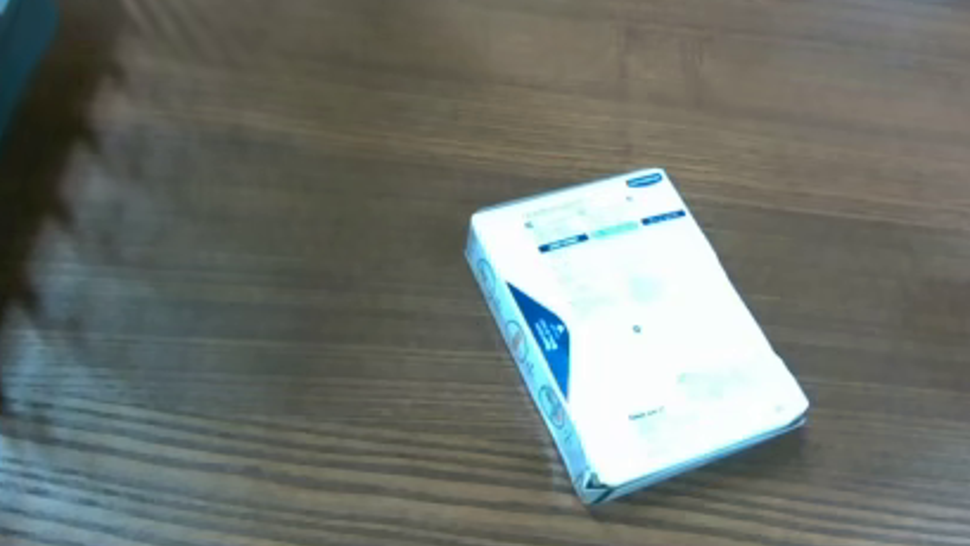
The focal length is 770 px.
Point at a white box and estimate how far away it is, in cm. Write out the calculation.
Position in the image: (660, 381)
Endpoints: (523, 373), (727, 277)
Size in pixels = √((727 − 523)² + (373 − 277)²) = 225 px
Physical size ≈ 8.0 cm
Distance = focal length × physical size / size in pixels = 770 × 8.0 / 225 = 27.4 cm
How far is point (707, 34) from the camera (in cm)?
37.1
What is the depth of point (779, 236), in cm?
31.5
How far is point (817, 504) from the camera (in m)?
0.260
